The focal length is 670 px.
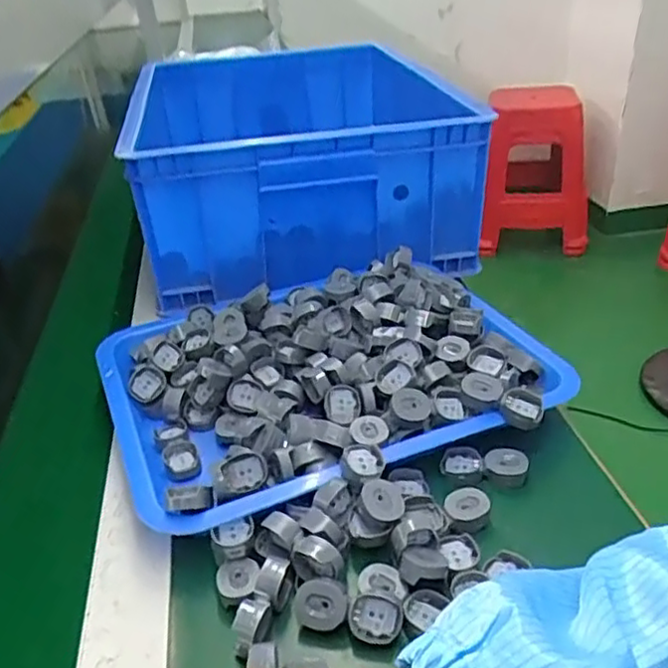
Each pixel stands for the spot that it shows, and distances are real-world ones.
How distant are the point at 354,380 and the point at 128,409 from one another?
0.557 feet

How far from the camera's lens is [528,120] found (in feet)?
6.95

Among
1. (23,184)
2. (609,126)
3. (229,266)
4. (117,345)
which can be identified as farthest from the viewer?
(609,126)

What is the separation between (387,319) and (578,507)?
0.21 m

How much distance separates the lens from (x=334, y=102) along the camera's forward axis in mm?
983

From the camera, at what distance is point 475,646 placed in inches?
11.18

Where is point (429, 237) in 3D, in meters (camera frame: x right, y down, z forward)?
(0.098, -0.099, 0.684)

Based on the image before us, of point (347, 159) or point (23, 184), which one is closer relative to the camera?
point (347, 159)

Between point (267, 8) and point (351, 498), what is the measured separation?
8.472ft

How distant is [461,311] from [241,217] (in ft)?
0.76

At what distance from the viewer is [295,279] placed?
0.69m

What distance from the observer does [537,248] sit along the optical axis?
2252 millimetres

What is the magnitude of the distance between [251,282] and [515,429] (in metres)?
0.32

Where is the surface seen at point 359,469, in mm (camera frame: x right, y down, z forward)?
(16, 86, 422)

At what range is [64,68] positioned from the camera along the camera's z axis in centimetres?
260.0

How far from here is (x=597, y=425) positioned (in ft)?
5.08

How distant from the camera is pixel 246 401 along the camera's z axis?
0.51 metres

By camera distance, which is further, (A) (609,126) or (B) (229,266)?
(A) (609,126)

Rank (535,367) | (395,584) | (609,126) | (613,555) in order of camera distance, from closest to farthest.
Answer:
(613,555) → (395,584) → (535,367) → (609,126)

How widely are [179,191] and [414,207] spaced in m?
0.23

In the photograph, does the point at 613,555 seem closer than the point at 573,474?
Yes

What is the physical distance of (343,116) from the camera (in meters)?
1.00

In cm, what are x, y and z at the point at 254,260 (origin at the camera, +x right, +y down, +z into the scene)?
(-7.9, -7.3, 66.7)
